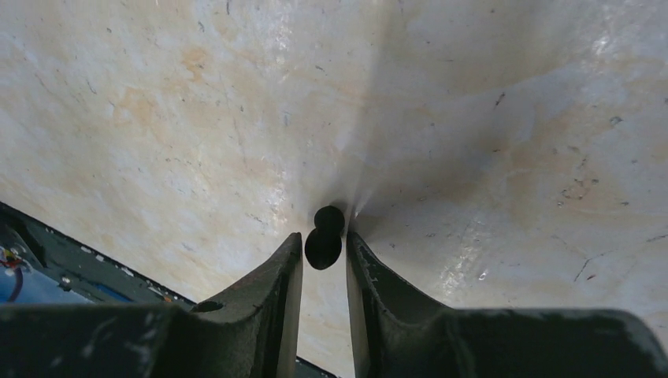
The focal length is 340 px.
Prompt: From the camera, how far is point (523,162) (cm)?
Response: 10

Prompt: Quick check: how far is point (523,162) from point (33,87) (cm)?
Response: 24

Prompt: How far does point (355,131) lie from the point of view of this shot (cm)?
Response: 12

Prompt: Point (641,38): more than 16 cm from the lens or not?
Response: No

